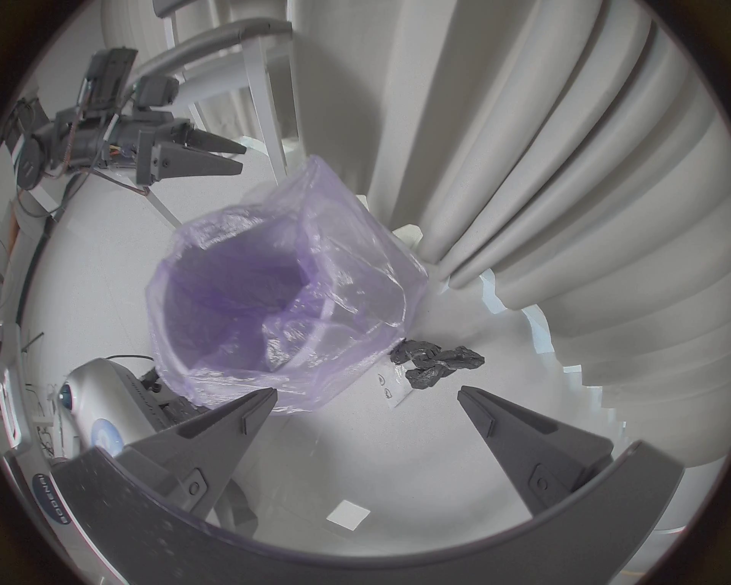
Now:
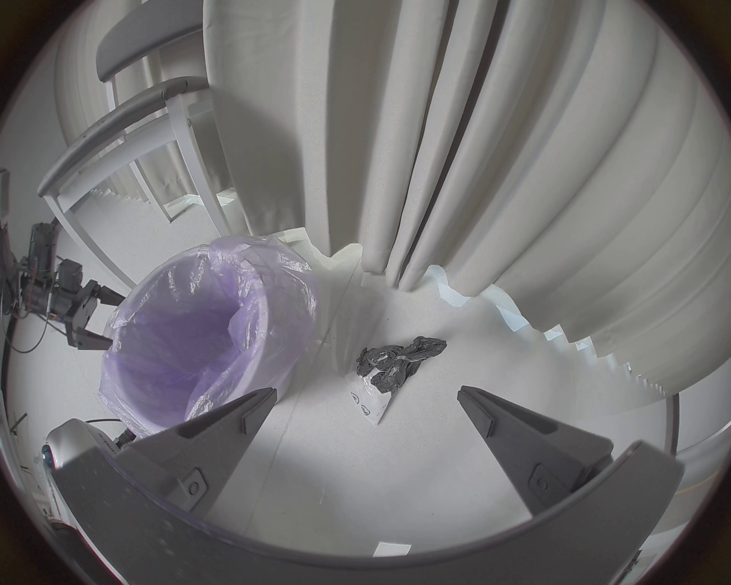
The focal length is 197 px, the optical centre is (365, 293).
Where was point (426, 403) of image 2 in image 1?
[442, 400]
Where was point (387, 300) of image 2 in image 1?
[431, 291]
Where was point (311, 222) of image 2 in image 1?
[375, 194]
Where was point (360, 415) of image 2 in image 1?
[381, 396]
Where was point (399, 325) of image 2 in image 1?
[438, 319]
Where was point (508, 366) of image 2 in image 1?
[523, 387]
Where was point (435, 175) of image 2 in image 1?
[530, 192]
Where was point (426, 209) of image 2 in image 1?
[507, 221]
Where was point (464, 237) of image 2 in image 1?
[527, 253]
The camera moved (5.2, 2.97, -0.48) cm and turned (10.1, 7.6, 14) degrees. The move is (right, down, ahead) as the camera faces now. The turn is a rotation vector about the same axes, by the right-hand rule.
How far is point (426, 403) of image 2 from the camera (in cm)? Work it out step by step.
In image 1: (442, 400)
Lens distortion: too large to triangulate
Depth: about 37.1 cm
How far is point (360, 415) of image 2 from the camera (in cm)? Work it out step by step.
In image 1: (381, 396)
Lens distortion: too large to triangulate
Depth: about 34.8 cm
